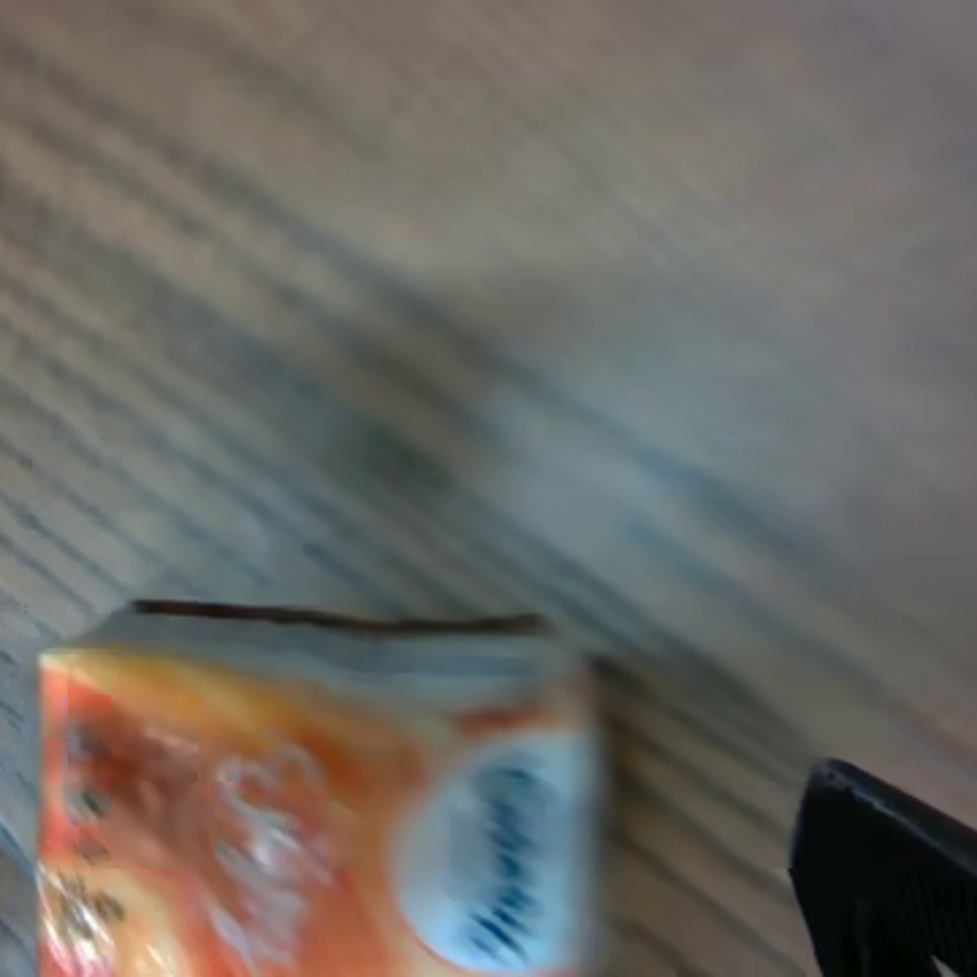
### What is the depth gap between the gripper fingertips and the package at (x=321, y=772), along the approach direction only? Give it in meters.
0.013m

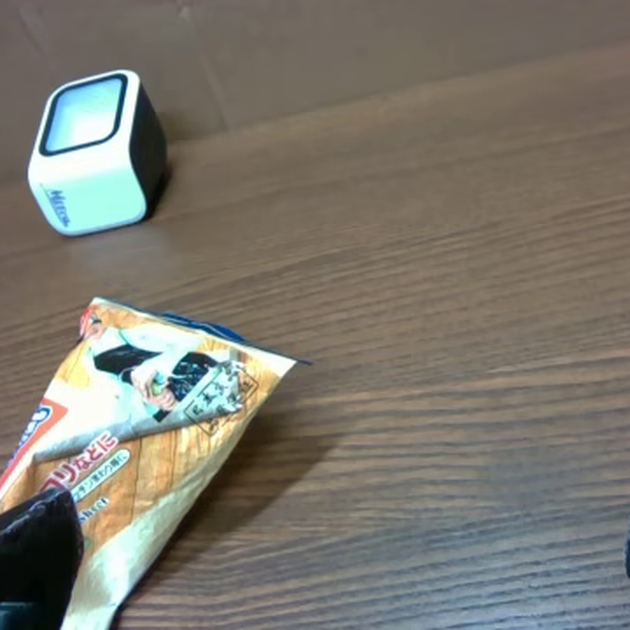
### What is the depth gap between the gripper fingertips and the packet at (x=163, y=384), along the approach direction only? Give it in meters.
0.113m

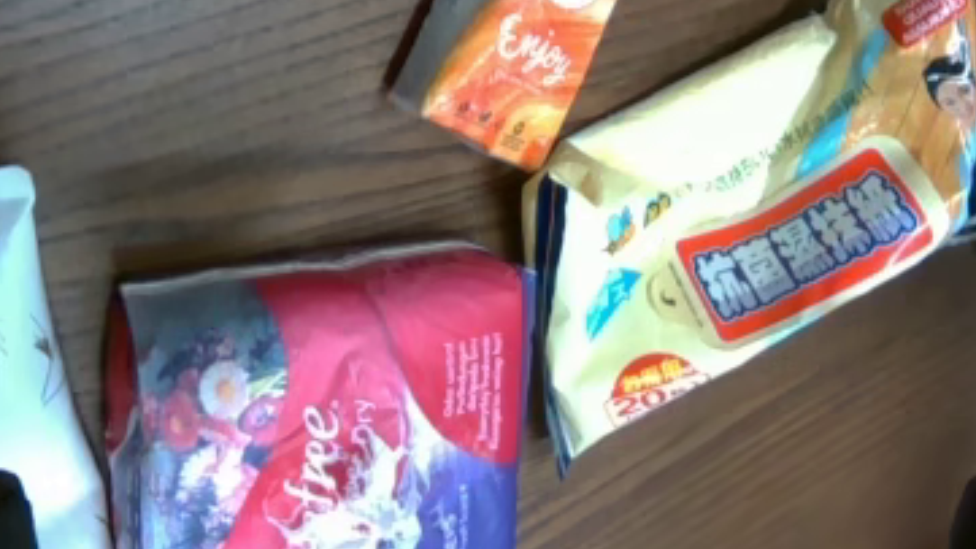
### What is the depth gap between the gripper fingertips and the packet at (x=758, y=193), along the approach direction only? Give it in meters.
0.229m

